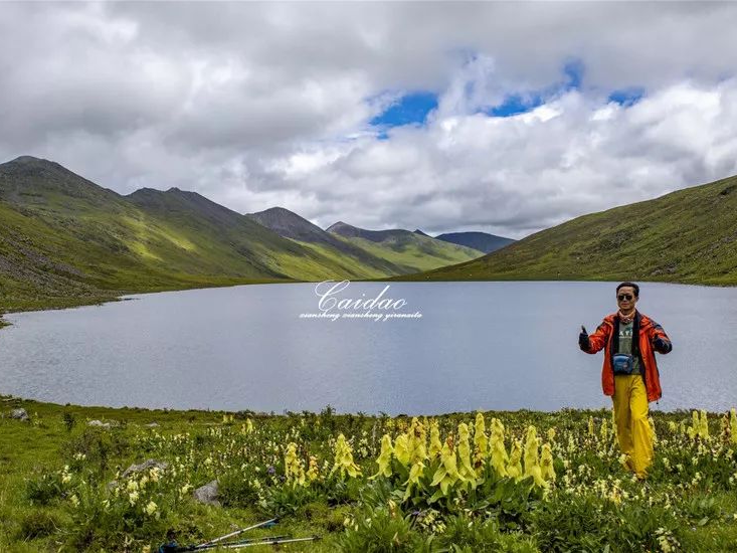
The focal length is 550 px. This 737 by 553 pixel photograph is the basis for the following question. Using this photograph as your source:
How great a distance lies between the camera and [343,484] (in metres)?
12.9

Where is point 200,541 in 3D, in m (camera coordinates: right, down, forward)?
(-3.24, 5.12, 10.66)

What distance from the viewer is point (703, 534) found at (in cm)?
926

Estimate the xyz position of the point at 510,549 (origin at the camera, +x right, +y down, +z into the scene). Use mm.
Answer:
(2012, 3877, 7808)

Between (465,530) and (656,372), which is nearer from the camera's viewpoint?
(465,530)

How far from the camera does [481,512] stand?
9.56 meters

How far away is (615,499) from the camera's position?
947 centimetres

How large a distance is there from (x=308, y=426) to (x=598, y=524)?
19355 mm

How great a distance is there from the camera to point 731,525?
32.6ft

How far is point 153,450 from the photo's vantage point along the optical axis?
23.8 m

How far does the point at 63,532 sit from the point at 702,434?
1702cm

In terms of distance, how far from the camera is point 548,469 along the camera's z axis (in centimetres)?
1005

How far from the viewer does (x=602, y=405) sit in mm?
43146

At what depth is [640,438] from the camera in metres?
14.0

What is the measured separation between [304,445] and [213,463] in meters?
3.07

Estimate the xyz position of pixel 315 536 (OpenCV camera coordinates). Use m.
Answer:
(-1.01, 4.93, 10.44)

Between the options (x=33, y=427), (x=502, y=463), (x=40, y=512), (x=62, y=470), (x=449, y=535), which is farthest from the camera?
(x=33, y=427)

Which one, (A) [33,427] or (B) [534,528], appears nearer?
(B) [534,528]

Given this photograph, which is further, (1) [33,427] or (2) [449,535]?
(1) [33,427]

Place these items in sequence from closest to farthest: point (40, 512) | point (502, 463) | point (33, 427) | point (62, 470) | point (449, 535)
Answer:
1. point (449, 535)
2. point (502, 463)
3. point (40, 512)
4. point (62, 470)
5. point (33, 427)

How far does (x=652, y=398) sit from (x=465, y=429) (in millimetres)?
7157

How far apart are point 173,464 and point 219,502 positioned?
5.76m

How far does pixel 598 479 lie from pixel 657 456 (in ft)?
9.49
